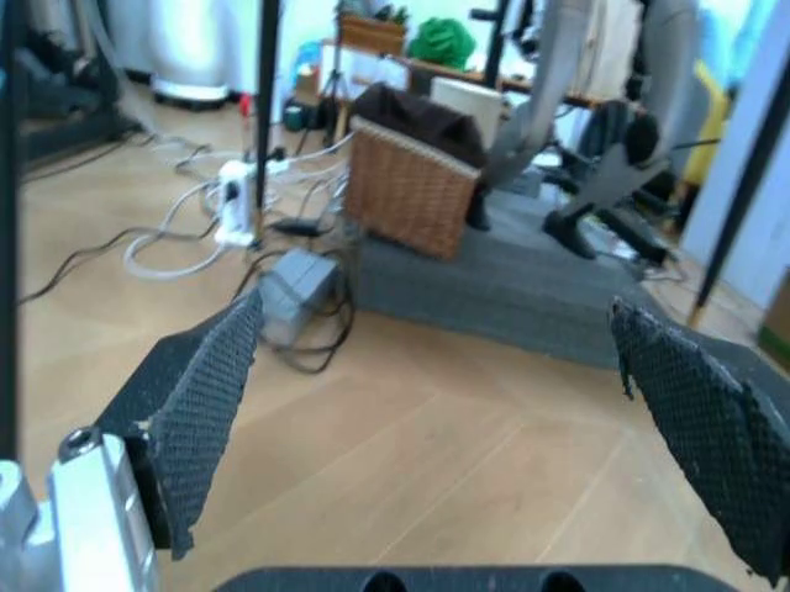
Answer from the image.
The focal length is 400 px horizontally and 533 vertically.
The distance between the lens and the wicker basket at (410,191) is 924mm.
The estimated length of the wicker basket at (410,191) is 279mm.
